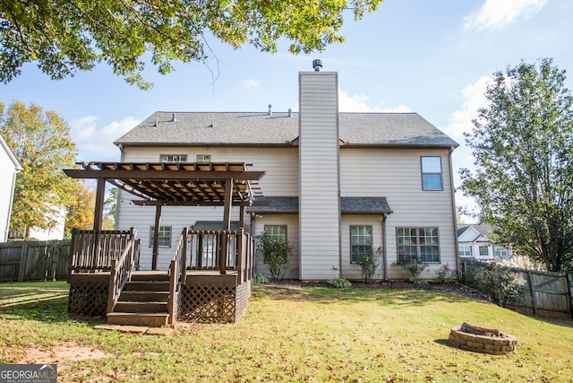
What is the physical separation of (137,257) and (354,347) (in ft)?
17.9

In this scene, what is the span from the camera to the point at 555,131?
1462cm

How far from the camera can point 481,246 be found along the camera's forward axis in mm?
40562

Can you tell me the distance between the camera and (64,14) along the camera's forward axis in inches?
303

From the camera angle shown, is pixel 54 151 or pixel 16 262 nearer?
pixel 16 262

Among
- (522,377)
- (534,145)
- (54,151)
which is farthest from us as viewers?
(54,151)

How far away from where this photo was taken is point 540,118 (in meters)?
14.8

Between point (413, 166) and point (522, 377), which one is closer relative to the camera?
point (522, 377)

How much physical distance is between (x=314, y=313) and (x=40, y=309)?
6.05m

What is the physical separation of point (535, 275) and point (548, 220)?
9.90ft

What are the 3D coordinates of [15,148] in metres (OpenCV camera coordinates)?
(-20.79, -3.30, 27.64)

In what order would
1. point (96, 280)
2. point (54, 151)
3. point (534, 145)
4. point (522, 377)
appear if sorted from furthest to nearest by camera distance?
point (54, 151) → point (534, 145) → point (96, 280) → point (522, 377)

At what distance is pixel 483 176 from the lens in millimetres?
16156

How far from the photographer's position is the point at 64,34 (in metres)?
7.95

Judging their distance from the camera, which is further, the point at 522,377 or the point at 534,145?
the point at 534,145

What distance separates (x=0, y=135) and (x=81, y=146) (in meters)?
13.1

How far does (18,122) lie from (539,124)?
3407cm

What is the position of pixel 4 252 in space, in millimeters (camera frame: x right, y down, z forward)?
(-11898, 2564, 15164)

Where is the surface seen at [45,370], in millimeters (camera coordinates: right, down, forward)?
(-2820, 2093, 4207)

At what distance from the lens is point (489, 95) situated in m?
16.1

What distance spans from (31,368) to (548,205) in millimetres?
16877

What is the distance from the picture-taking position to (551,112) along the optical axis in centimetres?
1469

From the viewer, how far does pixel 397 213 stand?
589 inches
